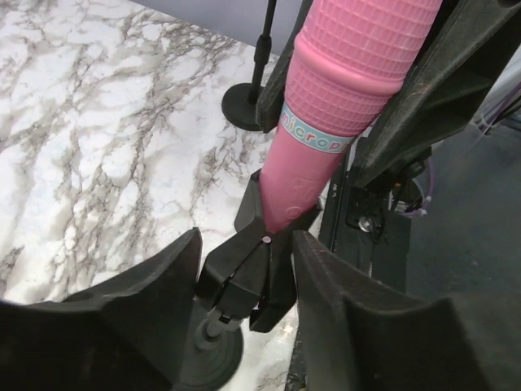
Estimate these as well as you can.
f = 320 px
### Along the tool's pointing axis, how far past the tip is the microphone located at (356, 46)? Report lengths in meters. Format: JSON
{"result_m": 0.024}

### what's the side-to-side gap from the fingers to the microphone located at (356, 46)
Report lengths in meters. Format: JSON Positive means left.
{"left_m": -0.037}

